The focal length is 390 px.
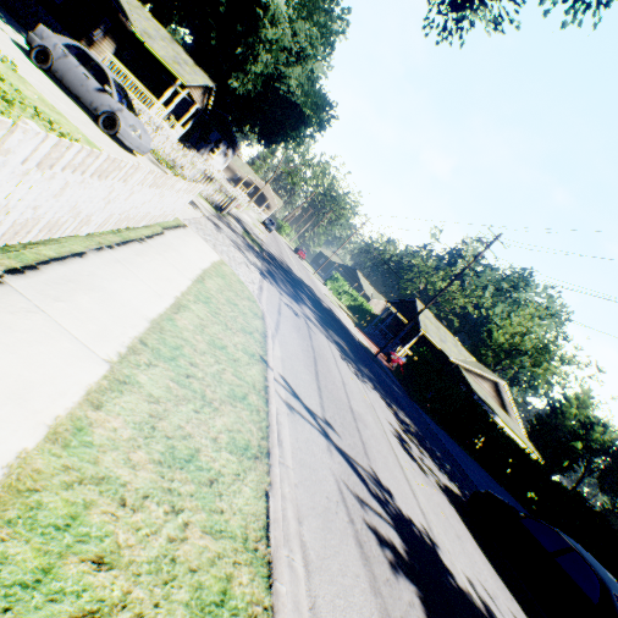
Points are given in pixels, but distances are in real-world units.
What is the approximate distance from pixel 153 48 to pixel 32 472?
3351cm

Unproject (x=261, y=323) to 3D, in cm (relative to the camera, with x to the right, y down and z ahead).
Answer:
(-110, 30, 910)

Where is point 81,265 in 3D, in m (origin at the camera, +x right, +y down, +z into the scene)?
(-2.60, -0.51, 4.39)

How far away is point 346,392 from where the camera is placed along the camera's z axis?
11.0 m

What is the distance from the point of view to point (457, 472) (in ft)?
51.8

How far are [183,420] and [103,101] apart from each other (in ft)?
43.2

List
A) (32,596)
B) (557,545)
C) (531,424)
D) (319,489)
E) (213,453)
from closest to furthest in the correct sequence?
(32,596) < (213,453) < (319,489) < (557,545) < (531,424)

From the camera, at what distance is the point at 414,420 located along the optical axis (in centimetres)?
1797

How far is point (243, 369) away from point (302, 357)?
437 cm

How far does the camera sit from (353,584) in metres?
4.12

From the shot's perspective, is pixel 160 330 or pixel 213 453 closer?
pixel 213 453

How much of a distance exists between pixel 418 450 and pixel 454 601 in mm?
7255

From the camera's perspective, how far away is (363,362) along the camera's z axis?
20.3 m

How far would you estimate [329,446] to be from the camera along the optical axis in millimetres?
6656

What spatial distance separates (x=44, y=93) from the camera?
1027 cm

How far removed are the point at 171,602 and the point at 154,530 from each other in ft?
1.36

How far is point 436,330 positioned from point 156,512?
41362 millimetres

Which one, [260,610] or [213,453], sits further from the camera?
[213,453]

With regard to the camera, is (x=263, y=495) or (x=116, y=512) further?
(x=263, y=495)

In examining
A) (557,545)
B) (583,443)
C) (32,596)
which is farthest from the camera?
(583,443)

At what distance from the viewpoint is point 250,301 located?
32.8ft

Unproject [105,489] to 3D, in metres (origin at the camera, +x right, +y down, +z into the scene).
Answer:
(-1.27, 1.11, 2.49)

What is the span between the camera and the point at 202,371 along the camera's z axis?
4760 millimetres
